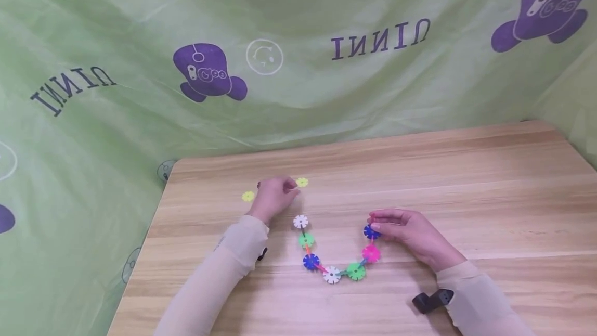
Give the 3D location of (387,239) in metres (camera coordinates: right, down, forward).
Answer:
(0.170, 0.153, 0.465)

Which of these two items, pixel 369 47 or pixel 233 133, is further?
pixel 233 133

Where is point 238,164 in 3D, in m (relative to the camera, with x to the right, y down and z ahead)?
(-0.174, -0.010, 0.696)

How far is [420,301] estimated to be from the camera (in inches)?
15.45

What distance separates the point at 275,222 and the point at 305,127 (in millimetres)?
280

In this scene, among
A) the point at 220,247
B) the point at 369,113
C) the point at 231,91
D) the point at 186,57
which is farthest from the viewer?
the point at 369,113

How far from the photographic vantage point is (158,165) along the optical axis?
71.4cm

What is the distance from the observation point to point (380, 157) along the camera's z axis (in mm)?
635

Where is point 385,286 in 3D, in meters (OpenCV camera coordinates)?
(0.158, 0.239, 0.437)

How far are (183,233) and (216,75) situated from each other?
411mm

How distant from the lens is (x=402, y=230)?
16.18 inches

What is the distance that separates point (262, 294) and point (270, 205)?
19.4cm

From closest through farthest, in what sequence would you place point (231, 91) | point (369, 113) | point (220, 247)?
1. point (220, 247)
2. point (231, 91)
3. point (369, 113)

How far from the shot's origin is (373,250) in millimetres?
452

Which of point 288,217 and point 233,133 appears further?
point 233,133

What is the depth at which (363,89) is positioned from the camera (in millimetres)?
555

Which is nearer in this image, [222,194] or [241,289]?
[241,289]

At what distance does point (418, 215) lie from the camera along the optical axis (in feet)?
1.41

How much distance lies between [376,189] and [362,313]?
0.920ft

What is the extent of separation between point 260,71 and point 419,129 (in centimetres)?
44.3

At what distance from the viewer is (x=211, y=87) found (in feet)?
1.66

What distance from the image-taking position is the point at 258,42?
1.521 feet

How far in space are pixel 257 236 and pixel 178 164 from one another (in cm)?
44.3
